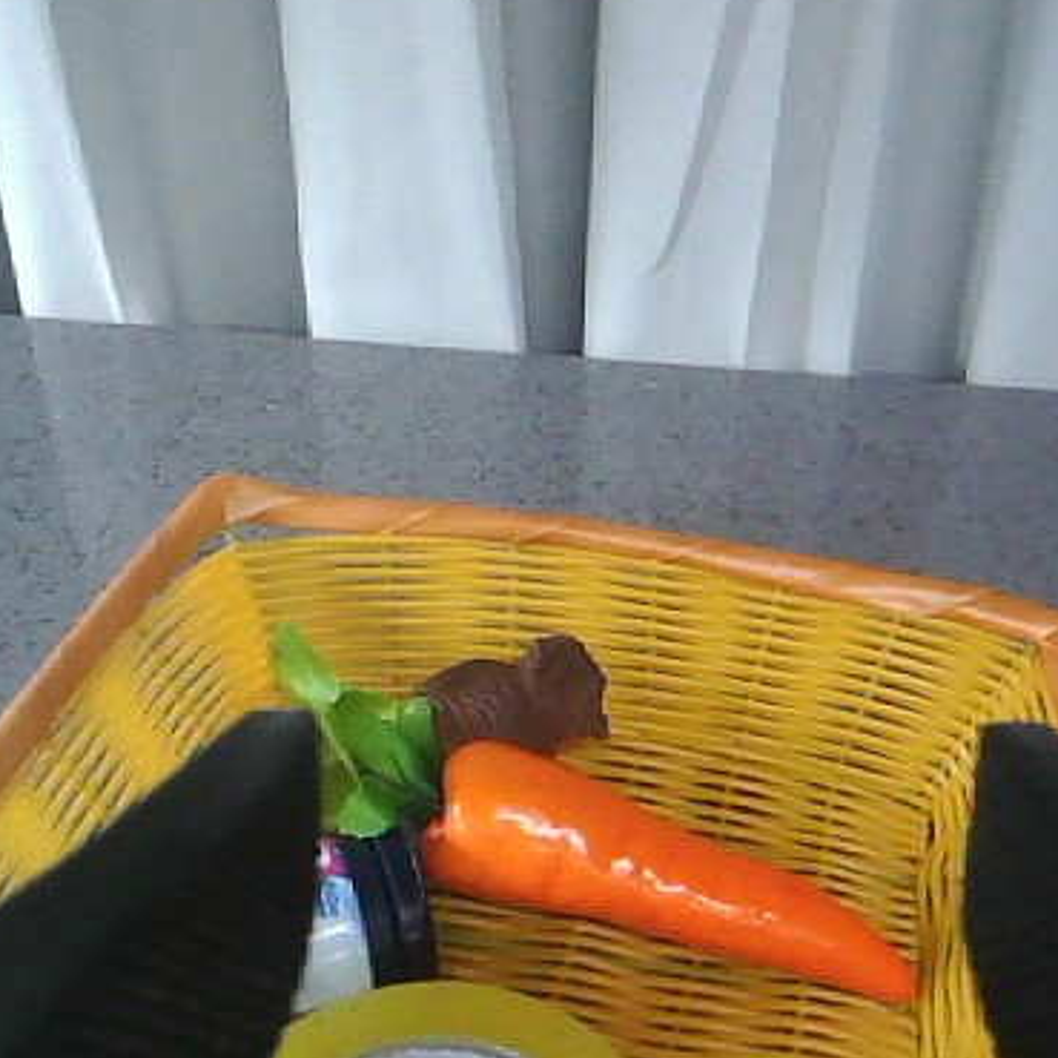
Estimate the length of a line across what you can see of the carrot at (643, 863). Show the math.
Real span ≈ 12.1 cm
Edges: (442, 806), (872, 929)
Span in pixels = √((872 − 442)² + (929 − 806)²) = 447 px
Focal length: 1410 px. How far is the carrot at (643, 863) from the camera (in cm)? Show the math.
Distance = focal length × real span ÷ span in pixels = 1410 × 12.1 ÷ 447 = 38.2 cm
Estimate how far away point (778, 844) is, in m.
0.431
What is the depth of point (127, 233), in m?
0.650
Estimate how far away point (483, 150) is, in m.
0.608
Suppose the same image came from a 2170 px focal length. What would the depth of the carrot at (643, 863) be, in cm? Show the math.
Distance = focal length × real span ÷ span in pixels = 2170 × 12.1 ÷ 447 = 58.7 cm
